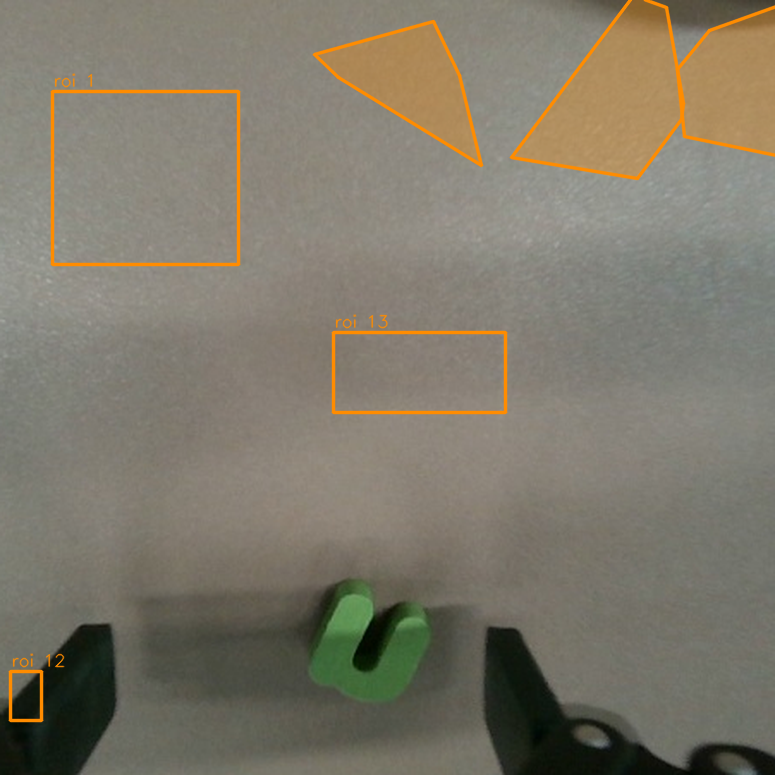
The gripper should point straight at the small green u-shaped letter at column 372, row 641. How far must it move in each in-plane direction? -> Right by 0.7 in, up by 0.4 in
